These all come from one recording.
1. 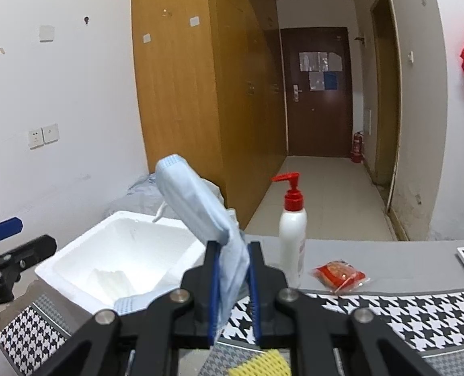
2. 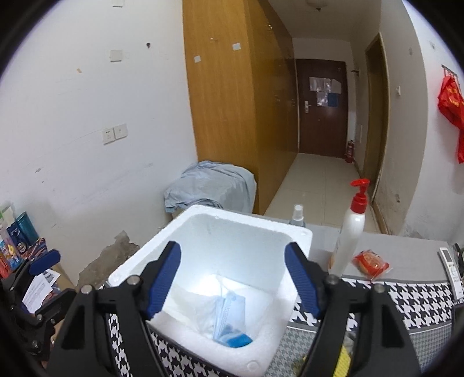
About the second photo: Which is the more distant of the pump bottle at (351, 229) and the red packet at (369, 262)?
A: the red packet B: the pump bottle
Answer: A
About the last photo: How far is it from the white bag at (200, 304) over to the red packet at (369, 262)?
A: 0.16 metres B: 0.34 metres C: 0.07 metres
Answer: B
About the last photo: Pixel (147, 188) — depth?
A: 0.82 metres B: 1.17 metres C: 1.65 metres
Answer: B
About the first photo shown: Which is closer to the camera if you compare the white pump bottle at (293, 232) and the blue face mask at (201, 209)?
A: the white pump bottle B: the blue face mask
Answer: B
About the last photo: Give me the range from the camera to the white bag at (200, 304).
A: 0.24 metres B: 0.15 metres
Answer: A
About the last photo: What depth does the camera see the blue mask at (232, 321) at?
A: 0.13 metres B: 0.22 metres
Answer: B
